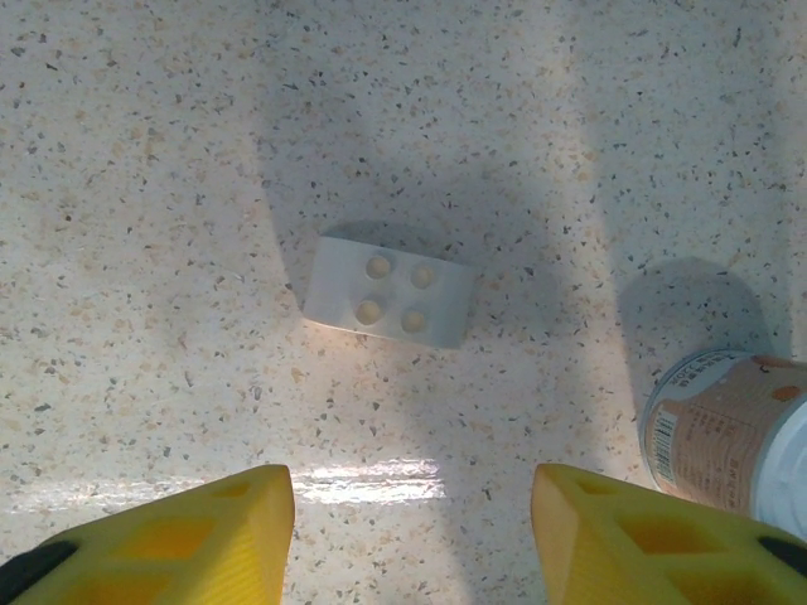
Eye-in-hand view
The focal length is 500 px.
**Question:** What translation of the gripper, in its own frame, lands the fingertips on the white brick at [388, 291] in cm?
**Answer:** 1 centimetre to the left, 0 centimetres up and 9 centimetres forward

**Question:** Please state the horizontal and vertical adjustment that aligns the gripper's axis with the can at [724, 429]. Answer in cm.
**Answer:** 11 centimetres to the right and 4 centimetres down

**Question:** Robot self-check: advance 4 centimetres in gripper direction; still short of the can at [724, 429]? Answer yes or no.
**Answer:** yes

